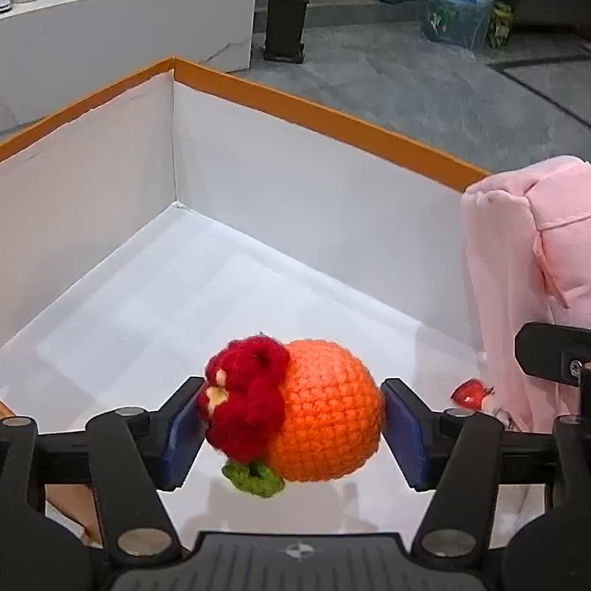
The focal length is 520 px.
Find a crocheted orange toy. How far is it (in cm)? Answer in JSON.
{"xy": [297, 410], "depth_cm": 12.0}
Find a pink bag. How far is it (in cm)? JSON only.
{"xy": [540, 257], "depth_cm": 15.4}
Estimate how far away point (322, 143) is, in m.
0.275
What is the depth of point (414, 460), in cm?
10.3
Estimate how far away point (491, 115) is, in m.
1.510
